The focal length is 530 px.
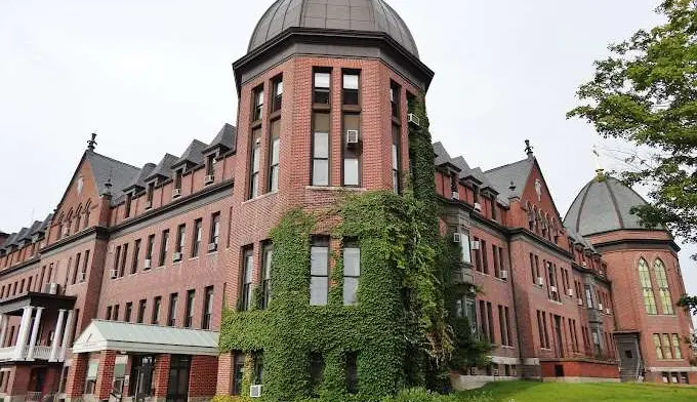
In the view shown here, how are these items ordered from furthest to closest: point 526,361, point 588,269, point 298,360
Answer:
point 588,269 → point 526,361 → point 298,360

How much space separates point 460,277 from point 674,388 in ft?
41.5

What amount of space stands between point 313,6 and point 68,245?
2619cm

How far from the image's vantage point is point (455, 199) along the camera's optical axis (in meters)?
27.9

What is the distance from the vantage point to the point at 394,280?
17.5m

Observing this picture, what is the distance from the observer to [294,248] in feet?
57.8

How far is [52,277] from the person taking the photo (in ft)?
123

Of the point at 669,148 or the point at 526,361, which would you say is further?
the point at 526,361

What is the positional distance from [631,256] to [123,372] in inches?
1841

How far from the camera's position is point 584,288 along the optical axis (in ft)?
148

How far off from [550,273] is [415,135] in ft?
68.1

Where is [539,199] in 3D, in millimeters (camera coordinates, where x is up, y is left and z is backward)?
(113, -14041, -38906)

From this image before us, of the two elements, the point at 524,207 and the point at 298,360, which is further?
the point at 524,207

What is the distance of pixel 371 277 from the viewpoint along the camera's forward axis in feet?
56.7

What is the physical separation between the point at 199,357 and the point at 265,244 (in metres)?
6.00

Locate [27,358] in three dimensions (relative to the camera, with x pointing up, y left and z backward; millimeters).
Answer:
(-9551, 19507, -32156)

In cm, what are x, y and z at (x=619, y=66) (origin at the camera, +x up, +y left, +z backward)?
(463, -931, -1819)

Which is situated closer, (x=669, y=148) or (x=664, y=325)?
(x=669, y=148)

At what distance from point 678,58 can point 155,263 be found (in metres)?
26.2

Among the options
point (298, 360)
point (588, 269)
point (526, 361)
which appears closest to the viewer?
point (298, 360)

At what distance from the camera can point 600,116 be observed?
703 inches

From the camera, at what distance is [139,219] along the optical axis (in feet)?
104

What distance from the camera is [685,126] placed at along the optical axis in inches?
642
